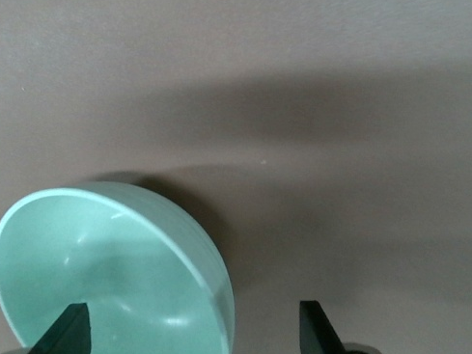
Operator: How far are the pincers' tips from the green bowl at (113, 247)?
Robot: 3.2 inches
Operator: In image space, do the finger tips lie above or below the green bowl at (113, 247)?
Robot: below
